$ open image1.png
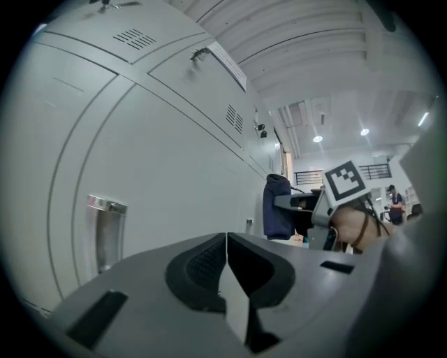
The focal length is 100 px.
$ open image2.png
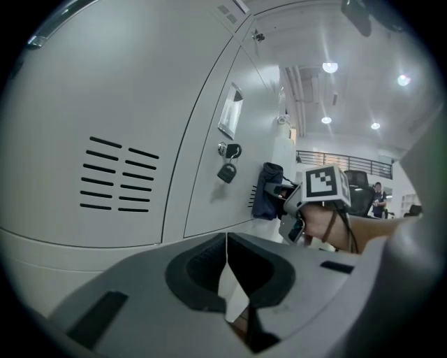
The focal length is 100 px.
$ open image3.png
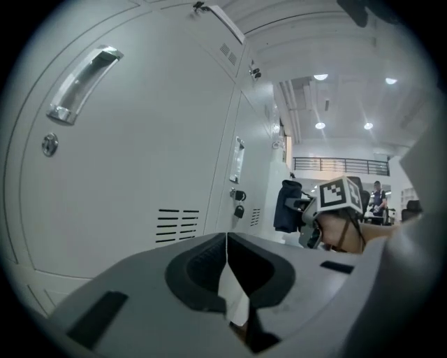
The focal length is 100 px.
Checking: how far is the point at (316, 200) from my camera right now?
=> 0.176 meters or so.
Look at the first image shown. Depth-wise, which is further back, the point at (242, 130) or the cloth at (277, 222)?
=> The point at (242, 130) lies farther out.
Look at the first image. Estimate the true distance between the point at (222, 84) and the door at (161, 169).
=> About 0.289 meters apart.
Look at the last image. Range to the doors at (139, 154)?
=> Maybe 0.098 meters.
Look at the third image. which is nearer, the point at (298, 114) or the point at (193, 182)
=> the point at (193, 182)
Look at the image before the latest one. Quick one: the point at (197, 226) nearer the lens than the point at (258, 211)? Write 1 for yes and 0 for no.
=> 1
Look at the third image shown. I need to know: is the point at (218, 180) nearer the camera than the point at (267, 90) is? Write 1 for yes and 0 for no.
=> 1
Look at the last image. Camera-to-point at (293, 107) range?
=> Looks like 3.555 meters.
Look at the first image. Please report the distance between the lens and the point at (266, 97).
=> Its depth is about 1.152 meters.
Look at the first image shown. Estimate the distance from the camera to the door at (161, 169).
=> The door at (161, 169) sits about 0.121 meters away.
